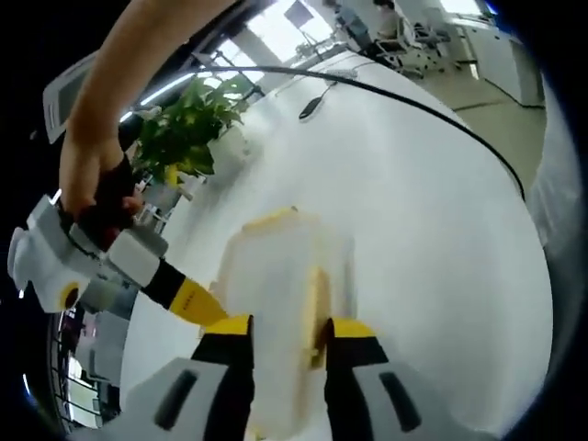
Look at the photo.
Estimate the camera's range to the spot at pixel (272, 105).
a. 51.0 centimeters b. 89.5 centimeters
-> b
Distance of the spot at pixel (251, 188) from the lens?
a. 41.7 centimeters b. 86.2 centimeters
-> a
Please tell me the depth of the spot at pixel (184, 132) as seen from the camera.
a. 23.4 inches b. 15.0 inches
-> b
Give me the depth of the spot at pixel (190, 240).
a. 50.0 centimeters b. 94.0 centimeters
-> a
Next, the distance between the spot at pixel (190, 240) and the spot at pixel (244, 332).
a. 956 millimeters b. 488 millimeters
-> b
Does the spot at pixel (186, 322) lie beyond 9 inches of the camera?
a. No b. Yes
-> b
